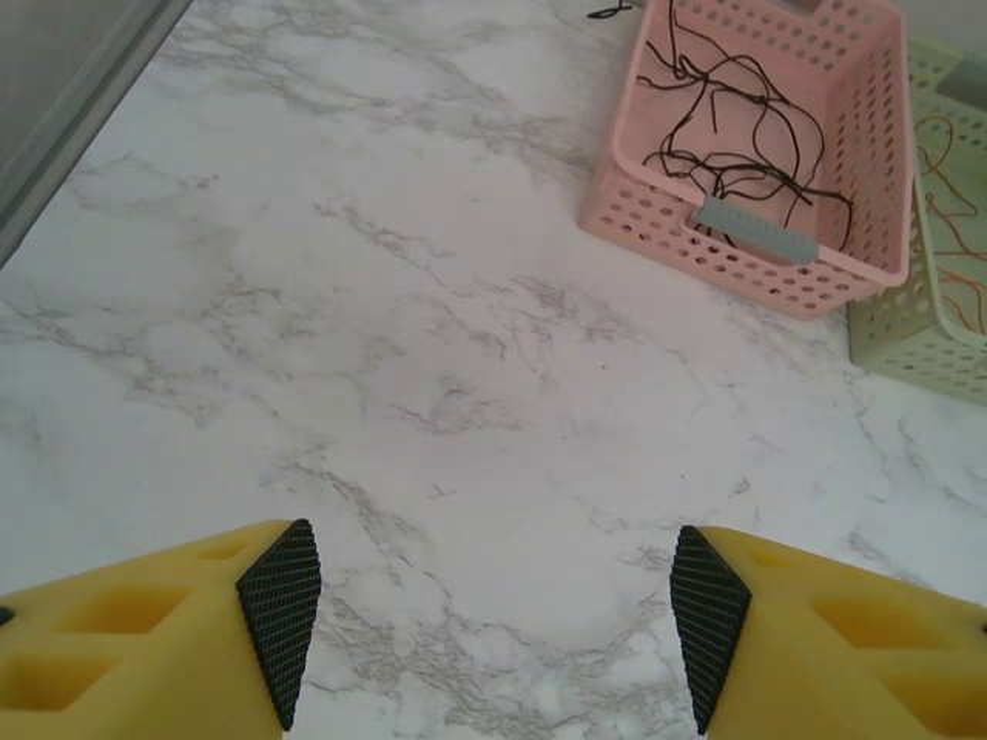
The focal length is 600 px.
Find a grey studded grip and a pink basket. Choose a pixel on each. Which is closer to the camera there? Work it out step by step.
Grey studded grip: pixel (717, 215), depth ≈ 36.6 cm
Pink basket: pixel (838, 57), depth ≈ 53.4 cm
Comparison: 36.6 < 53.4
Closer: grey studded grip
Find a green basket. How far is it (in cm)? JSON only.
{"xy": [916, 332], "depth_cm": 39.0}
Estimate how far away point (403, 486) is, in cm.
34.1
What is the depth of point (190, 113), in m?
0.401
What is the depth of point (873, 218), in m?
0.433
